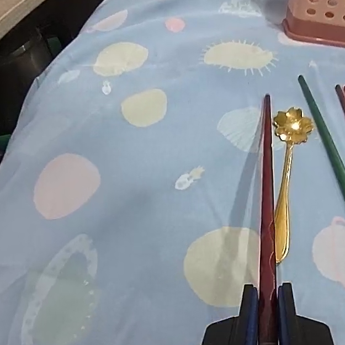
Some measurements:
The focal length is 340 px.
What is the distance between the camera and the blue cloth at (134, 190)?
about 20.4 centimeters
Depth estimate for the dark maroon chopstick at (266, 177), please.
about 19.4 centimeters
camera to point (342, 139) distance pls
about 22.0 centimeters
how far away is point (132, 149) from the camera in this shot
about 22.5 centimeters
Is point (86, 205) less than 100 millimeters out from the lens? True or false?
false
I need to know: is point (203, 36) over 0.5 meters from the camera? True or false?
false
